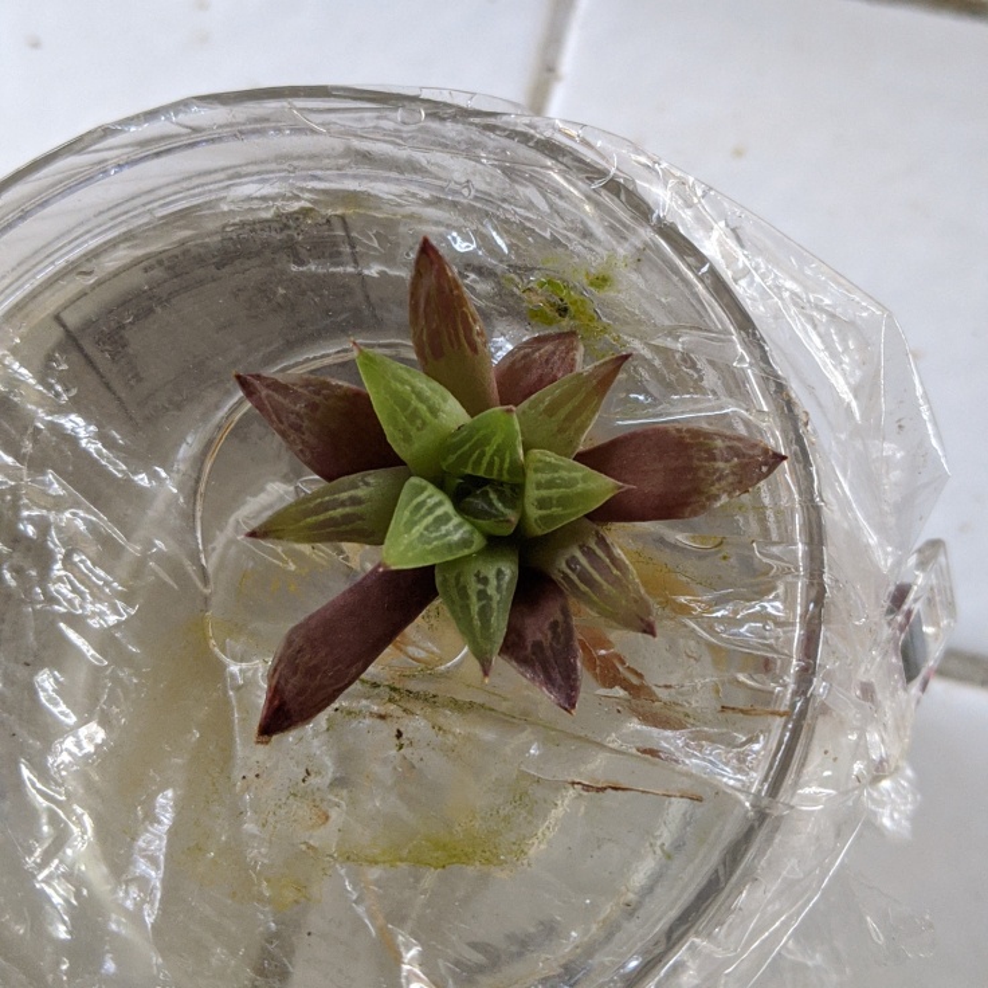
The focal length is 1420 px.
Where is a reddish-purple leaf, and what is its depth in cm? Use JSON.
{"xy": [675, 471], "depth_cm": 11.5}
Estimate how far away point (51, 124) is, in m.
0.184
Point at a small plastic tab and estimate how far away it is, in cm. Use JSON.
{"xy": [924, 614], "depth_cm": 15.7}
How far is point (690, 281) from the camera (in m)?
0.137
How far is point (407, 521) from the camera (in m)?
0.108
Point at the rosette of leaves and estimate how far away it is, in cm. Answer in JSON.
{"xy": [474, 497], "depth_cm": 11.4}
